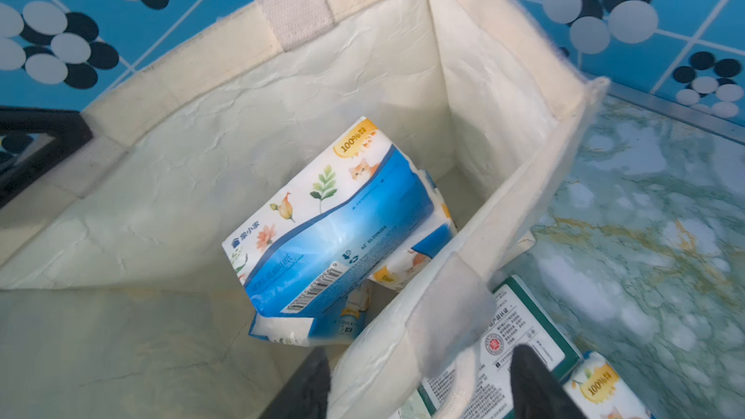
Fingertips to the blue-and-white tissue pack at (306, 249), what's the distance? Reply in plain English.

Measured from the fingertips, the blue-and-white tissue pack at (306, 249) is 13 cm away.

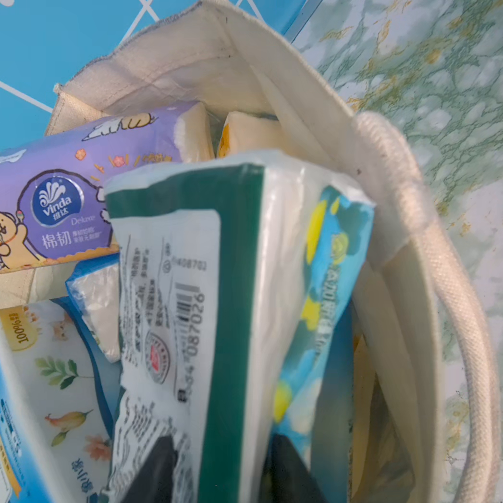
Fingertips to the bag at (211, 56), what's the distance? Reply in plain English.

Measured from the fingertips, the bag at (211, 56) is 16 cm away.

